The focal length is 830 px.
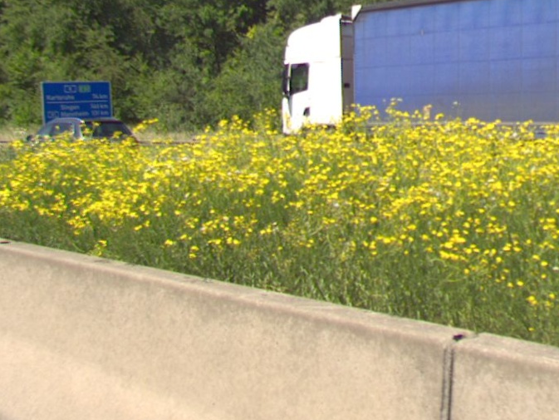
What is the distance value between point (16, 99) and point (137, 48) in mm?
11443

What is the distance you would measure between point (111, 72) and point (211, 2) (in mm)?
10008

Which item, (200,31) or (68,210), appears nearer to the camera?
(68,210)

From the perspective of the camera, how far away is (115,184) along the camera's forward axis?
561cm

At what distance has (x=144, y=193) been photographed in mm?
4991

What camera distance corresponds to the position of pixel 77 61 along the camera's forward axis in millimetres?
72591

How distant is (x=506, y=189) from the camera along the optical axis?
2.98 m

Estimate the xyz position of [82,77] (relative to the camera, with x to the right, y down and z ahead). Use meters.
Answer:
(-15.67, -10.67, 71.81)

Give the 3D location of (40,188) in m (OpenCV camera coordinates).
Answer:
(-1.48, -0.15, 5.72)

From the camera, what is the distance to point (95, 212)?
5660mm

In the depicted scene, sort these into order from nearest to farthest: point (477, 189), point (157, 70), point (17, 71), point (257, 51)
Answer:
1. point (477, 189)
2. point (257, 51)
3. point (157, 70)
4. point (17, 71)

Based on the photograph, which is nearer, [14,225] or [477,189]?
[477,189]

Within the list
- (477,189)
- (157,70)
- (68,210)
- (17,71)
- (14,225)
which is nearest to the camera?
(477,189)

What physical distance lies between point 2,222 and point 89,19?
226 ft

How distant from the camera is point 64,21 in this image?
7074 cm

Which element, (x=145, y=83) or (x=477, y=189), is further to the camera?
(x=145, y=83)

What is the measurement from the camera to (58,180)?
213 inches

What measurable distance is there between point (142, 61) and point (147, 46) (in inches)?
88.5

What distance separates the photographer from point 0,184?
662 cm

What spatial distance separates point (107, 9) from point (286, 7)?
2175 cm

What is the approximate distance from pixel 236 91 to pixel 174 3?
63.8 ft

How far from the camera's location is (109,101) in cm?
5921

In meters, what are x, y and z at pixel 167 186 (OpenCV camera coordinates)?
(-0.58, -0.13, 4.68)
